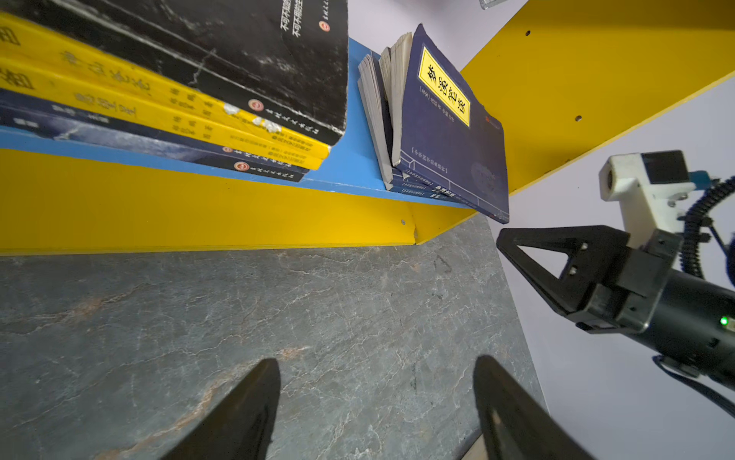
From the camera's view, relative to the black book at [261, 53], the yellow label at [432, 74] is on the right.
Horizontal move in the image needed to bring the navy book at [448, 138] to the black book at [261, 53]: left.
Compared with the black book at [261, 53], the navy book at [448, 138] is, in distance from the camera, farther.
